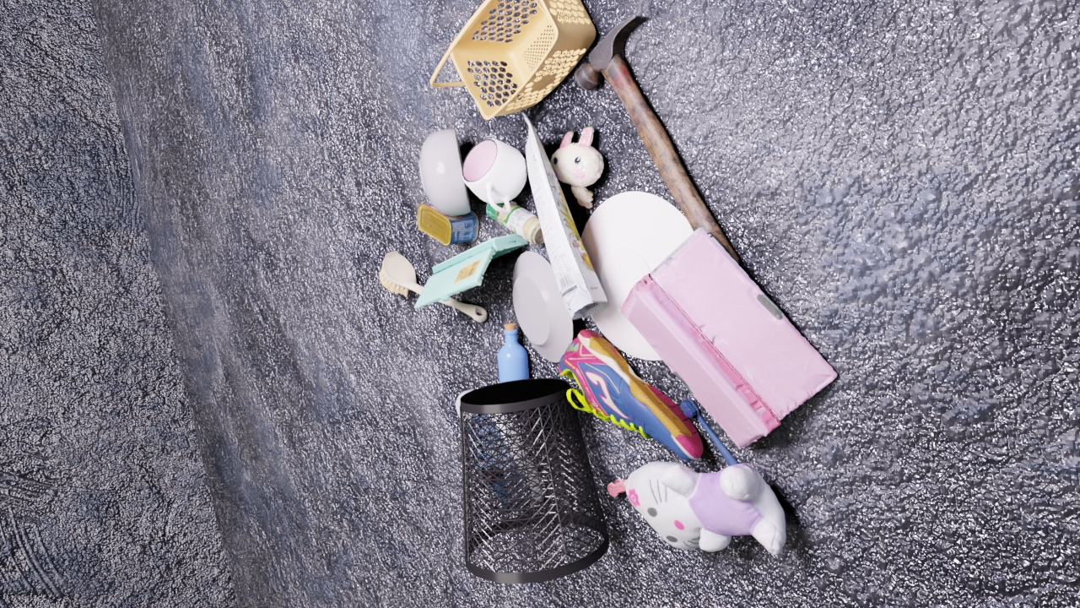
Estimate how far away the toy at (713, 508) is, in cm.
96.7
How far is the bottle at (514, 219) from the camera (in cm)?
116.5
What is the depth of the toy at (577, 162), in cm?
105.0
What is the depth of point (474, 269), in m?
1.188
